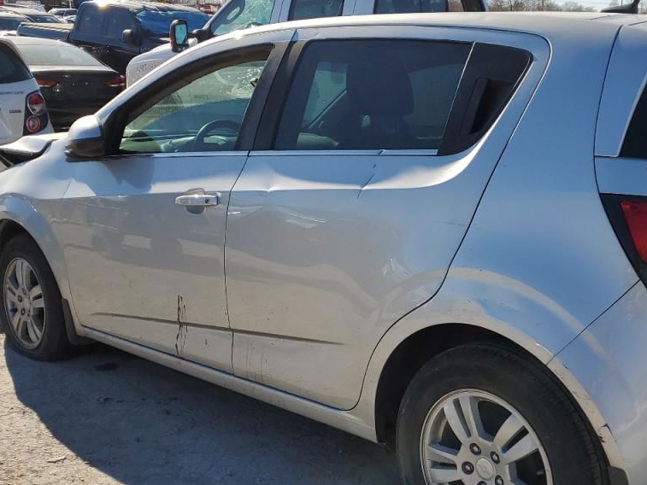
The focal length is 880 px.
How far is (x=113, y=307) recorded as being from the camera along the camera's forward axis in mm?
4305

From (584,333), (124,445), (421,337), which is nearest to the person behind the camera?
(584,333)

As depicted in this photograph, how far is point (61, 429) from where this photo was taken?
13.5ft

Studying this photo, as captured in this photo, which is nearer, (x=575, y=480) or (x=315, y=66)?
(x=575, y=480)

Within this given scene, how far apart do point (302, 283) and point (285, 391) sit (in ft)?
1.61

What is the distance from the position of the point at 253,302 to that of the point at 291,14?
5.58 meters

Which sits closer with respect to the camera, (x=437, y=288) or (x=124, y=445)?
(x=437, y=288)

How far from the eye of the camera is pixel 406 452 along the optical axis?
3.02 metres

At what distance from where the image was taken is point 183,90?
4163 mm

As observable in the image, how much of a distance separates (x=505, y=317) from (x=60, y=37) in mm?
18458

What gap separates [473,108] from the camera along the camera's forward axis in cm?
294

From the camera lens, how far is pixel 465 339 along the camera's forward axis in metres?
2.90

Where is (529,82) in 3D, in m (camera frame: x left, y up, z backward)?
(-0.67, 0.52, -2.82)

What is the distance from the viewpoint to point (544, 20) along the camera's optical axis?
2989 mm

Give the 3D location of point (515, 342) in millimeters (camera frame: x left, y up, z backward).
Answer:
(-584, -305, -2645)

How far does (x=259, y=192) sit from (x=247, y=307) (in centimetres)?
47

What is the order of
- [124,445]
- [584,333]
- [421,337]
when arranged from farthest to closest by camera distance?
[124,445]
[421,337]
[584,333]

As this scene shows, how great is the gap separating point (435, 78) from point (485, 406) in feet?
3.80

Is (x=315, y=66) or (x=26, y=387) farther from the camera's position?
(x=26, y=387)

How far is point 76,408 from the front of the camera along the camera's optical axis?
14.3ft

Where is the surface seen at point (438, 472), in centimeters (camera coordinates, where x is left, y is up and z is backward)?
(-38, -77, -294)

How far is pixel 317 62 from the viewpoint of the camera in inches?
140

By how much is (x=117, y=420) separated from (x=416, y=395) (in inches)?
72.1
